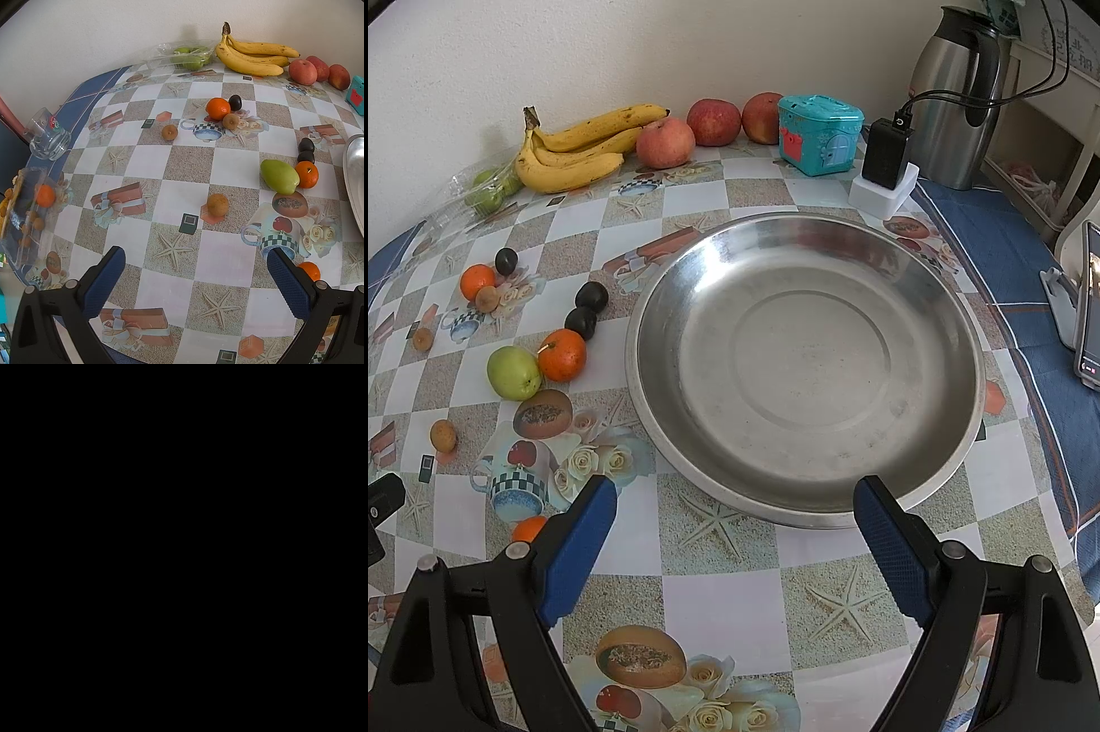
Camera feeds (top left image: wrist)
Length of the straight line joining the plum located at <235, 101> and the green fruit located at <279, 176> in cm? Number only.
=> 15.9
Please tell me the depth of the green fruit located at <279, 176> as seen from the camera. Answer in cm. Number only.
=> 17.9
How far off is the spot at <222, 211> from whoever took this picture in cm? Number only.
=> 18.9
Estimate how far from the lens the plum located at <235, 101> is. Answer in cm. Number only.
=> 26.5
